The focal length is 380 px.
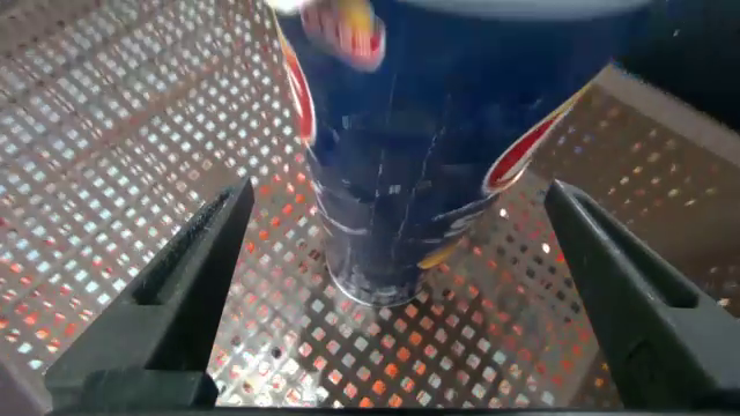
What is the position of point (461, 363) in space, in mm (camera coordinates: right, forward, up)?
(51, 223, -85)

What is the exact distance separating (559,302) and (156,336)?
0.739 ft

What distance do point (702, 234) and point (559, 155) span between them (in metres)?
0.088

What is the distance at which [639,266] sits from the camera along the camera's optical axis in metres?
0.091

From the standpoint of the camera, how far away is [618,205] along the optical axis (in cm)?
24.7

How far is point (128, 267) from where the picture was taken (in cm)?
23.1

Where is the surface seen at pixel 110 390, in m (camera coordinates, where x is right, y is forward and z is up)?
(-0.043, 0.063, -0.028)

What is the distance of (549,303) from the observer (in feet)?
0.769

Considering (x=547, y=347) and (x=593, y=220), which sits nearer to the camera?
(x=593, y=220)

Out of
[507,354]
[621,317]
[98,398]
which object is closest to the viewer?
[98,398]

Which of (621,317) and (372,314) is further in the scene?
(372,314)

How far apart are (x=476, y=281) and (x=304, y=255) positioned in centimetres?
10.6

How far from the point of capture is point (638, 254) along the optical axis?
9.4 centimetres

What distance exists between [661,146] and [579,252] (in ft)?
0.500

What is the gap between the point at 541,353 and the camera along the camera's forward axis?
225mm

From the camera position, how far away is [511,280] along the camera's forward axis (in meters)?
0.238

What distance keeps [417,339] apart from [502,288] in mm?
60

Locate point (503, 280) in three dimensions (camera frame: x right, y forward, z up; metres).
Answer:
(0.080, 0.238, -0.039)

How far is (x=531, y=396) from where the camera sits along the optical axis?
0.714ft

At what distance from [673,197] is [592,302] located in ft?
0.560

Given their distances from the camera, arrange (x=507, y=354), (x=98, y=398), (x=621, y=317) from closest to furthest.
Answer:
(x=98, y=398) < (x=621, y=317) < (x=507, y=354)

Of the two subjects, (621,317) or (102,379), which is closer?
(102,379)

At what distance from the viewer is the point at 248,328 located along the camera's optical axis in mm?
223
